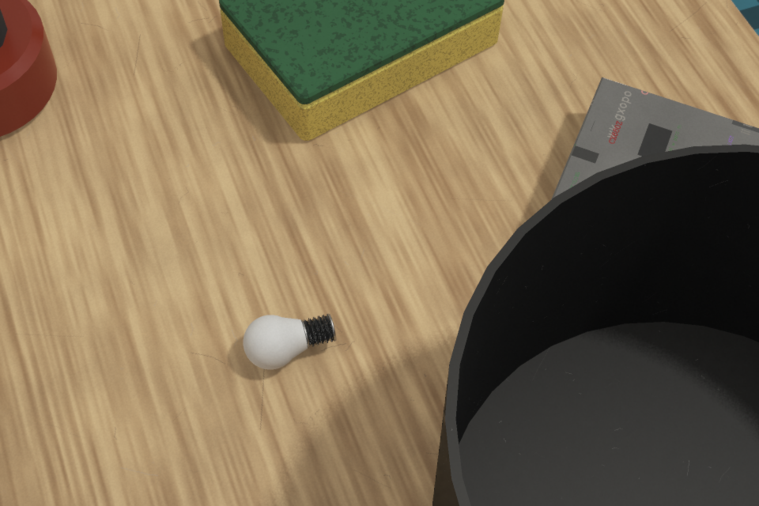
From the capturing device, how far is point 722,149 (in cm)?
35.6

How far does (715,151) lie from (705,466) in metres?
0.130

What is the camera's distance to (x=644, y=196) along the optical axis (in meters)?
0.369

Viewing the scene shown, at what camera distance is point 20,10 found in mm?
489

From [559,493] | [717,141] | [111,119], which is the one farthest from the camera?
[111,119]

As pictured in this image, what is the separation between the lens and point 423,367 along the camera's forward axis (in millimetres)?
439

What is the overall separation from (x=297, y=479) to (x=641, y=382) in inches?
5.55

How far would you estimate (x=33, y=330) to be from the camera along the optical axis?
443 mm

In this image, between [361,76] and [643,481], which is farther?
[361,76]

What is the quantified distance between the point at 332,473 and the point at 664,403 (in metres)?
0.133

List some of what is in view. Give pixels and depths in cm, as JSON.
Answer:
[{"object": "bulb", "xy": [285, 338], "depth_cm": 42.3}]

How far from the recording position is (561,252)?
37.4 centimetres

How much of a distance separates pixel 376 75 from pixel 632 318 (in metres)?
0.156

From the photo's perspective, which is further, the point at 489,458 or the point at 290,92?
the point at 290,92

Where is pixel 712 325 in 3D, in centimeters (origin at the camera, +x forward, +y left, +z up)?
(44.6, -13.6, -3.0)

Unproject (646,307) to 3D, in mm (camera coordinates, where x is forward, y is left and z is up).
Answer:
(438, -107, -22)

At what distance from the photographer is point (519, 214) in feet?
1.575

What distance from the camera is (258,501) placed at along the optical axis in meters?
0.408
